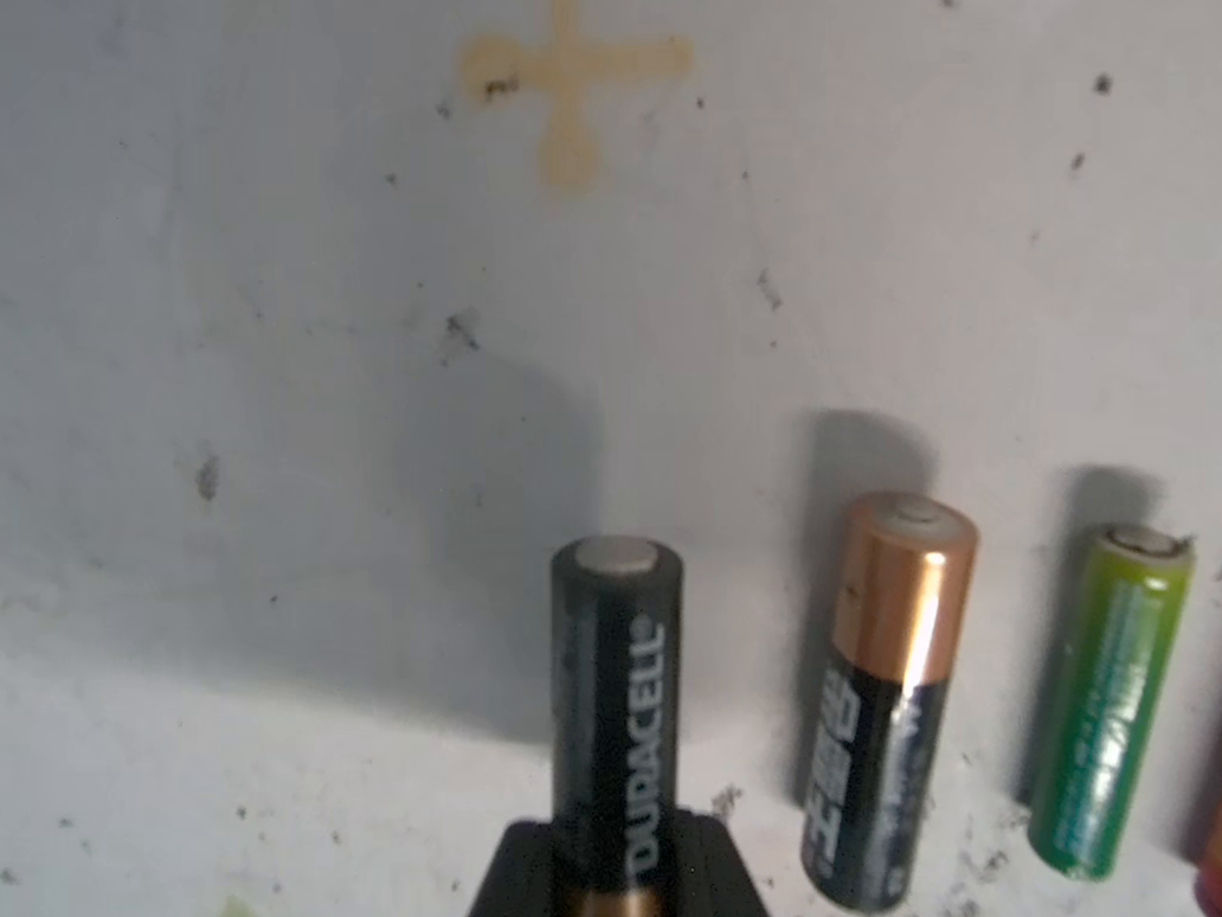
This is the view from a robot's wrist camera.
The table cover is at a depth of 8.7 centimetres.
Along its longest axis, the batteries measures 4.9 centimetres.
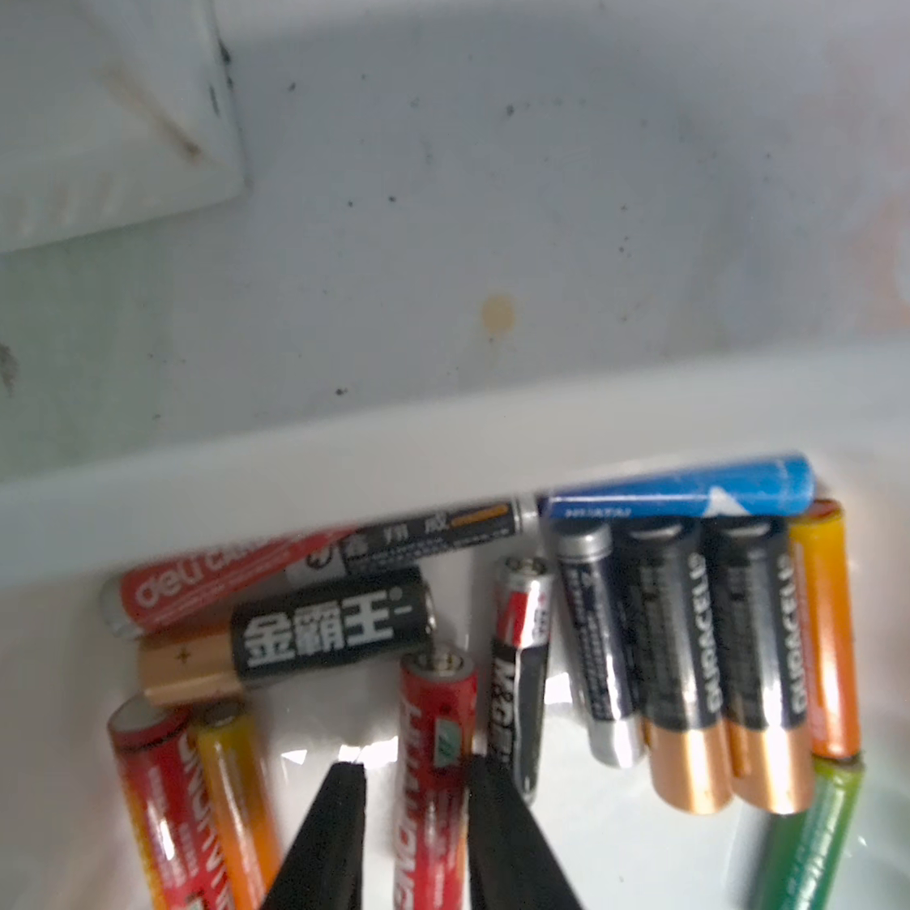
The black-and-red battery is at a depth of 9.2 centimetres.
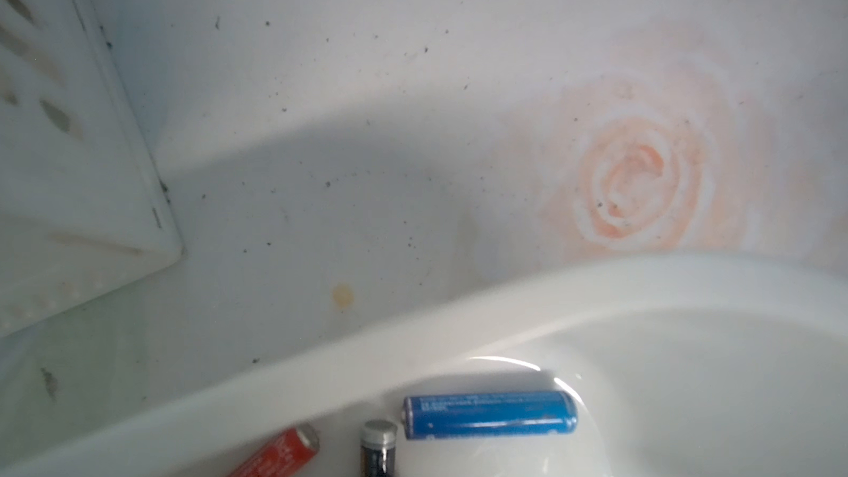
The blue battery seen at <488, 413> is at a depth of 8.8 centimetres.
